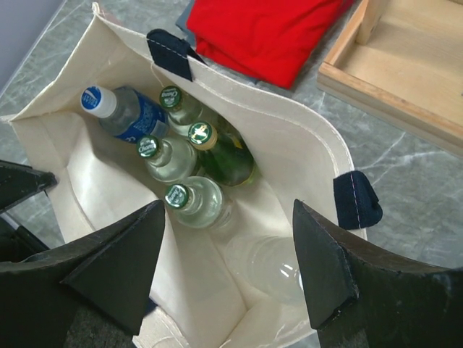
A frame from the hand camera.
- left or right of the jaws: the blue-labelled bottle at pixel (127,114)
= left
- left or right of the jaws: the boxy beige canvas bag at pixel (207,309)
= left
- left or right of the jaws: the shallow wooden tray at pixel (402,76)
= right
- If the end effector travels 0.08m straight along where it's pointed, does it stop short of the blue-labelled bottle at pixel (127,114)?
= Yes
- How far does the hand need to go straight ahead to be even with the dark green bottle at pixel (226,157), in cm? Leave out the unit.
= 15.3
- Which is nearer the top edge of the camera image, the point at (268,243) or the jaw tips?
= The jaw tips
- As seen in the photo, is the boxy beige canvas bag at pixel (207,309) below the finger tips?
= Yes
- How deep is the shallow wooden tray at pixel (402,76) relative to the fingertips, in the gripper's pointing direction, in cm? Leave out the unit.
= 31.4
